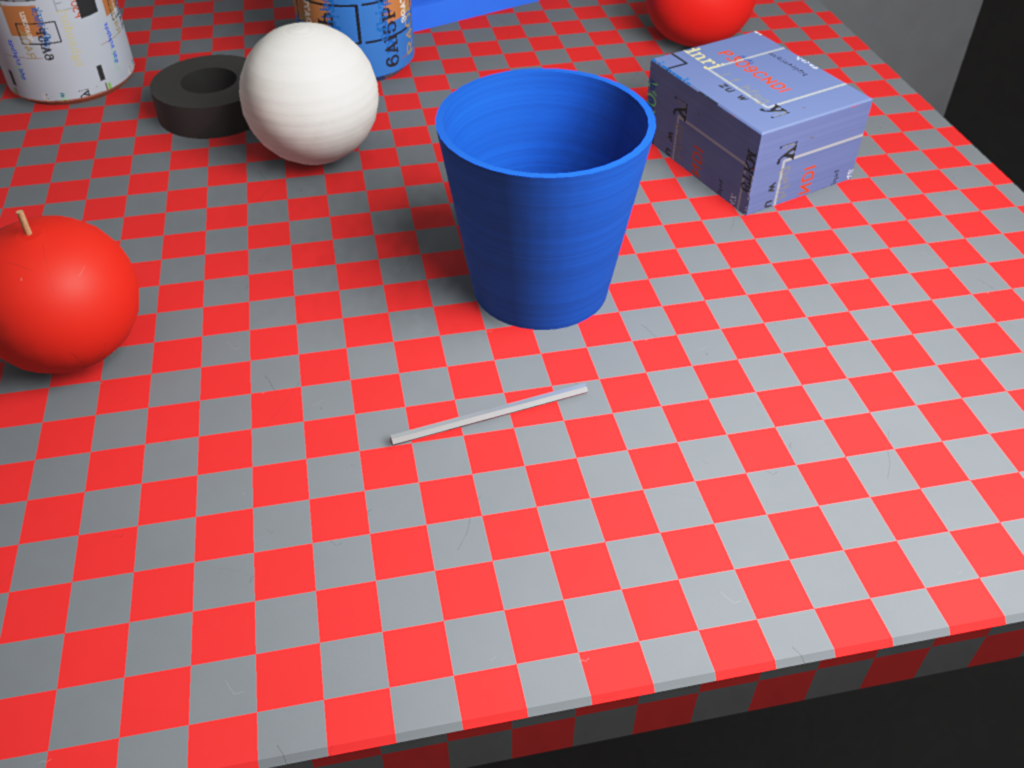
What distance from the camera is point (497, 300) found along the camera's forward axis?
1.390 feet

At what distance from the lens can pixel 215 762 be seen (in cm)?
28.8

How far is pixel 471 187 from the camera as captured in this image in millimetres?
379

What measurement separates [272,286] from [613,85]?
0.179 m

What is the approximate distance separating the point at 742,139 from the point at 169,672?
0.349 metres

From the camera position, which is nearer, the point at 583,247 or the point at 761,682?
the point at 761,682

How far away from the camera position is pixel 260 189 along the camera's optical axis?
511mm

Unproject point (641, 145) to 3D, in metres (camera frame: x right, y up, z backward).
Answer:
(0.050, 0.093, -0.377)

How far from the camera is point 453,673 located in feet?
1.013

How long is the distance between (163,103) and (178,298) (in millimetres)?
156

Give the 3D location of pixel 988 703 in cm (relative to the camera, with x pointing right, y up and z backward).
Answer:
(52.1, -34.9, -105.9)

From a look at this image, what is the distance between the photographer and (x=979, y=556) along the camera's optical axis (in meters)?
0.342

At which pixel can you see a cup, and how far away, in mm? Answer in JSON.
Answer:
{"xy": [542, 219], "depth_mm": 377}

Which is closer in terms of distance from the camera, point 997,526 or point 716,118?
point 997,526

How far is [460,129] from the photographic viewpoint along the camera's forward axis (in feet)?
1.358

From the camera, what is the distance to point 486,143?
43.1 cm

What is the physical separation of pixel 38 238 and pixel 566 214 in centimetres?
20.5

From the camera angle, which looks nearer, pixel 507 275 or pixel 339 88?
pixel 507 275
